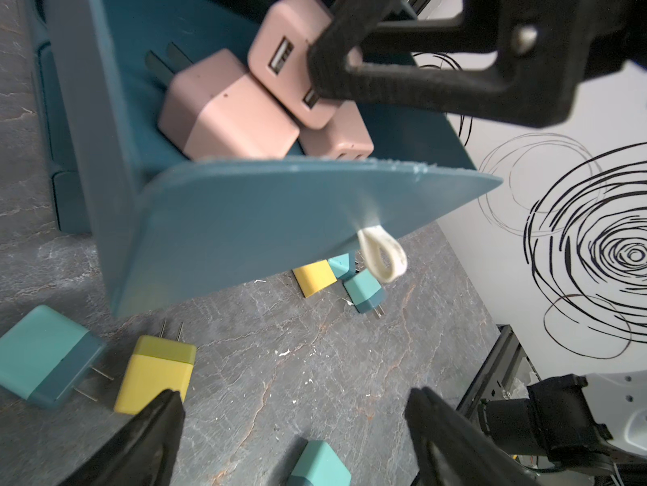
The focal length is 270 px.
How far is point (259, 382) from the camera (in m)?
0.248
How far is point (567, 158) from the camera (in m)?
0.526
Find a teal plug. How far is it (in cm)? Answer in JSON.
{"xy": [366, 290], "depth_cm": 35.0}
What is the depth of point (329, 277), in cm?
31.9
